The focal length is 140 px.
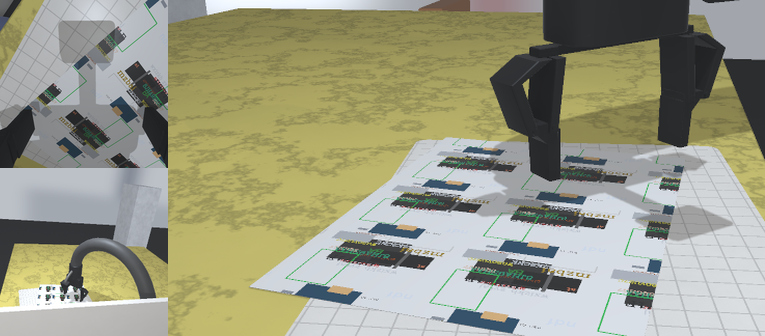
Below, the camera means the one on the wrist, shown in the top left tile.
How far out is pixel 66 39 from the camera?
140 mm

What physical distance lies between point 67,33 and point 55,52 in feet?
0.074

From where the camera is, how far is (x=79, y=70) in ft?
0.492

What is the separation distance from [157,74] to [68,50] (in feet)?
0.316

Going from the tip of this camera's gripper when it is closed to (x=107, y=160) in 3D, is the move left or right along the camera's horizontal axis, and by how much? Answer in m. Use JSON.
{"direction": "right", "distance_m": 0.027}

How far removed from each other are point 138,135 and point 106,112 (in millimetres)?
53

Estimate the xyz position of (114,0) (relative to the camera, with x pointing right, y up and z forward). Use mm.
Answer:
(27, 74, 125)

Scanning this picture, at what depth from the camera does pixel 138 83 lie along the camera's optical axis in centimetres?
15.2

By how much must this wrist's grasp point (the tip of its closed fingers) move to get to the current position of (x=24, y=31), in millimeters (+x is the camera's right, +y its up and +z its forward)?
(-61, 85, -3)

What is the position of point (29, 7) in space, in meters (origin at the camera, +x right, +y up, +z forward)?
(-0.049, 0.069, 0.132)

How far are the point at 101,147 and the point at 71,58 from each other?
4.76 inches

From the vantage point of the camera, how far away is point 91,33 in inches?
5.37

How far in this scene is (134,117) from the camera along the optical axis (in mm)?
167

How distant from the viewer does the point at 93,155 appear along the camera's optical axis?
0.191 meters

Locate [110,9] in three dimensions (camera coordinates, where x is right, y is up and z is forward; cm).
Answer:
(2.4, 6.7, 12.8)

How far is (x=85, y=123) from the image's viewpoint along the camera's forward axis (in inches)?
6.81

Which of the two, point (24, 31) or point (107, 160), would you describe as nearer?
point (24, 31)

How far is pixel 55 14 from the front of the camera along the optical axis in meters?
0.132

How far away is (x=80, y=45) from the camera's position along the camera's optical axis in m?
0.141

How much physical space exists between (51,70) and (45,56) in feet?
0.047

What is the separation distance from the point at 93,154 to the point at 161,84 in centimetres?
12.4
